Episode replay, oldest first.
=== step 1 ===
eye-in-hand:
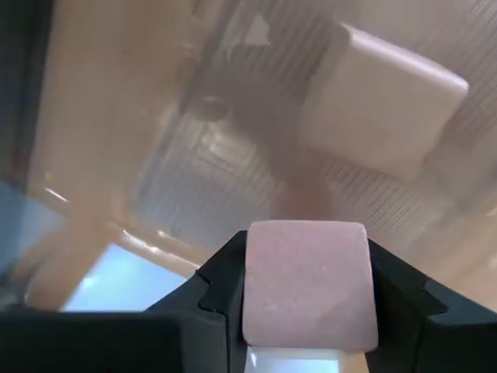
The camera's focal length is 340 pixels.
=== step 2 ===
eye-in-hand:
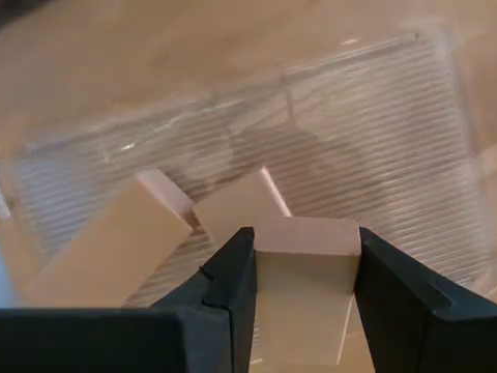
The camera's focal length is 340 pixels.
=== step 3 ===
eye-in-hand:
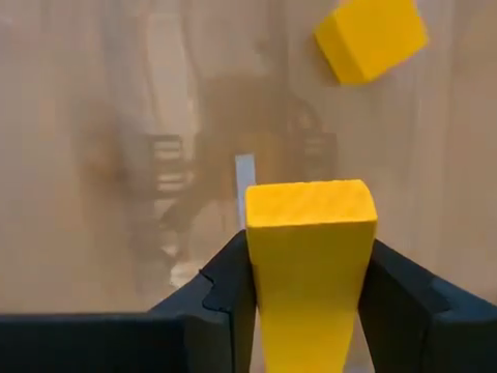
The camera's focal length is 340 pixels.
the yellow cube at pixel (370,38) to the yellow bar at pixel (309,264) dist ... 11.4 centimetres
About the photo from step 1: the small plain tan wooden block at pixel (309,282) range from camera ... 7.3 centimetres
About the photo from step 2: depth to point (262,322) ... 10.3 centimetres
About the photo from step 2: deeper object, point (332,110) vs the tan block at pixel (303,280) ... point (332,110)
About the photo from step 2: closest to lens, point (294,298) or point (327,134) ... point (294,298)
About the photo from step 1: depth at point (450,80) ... 10.0 centimetres
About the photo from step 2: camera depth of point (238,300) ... 6.9 centimetres
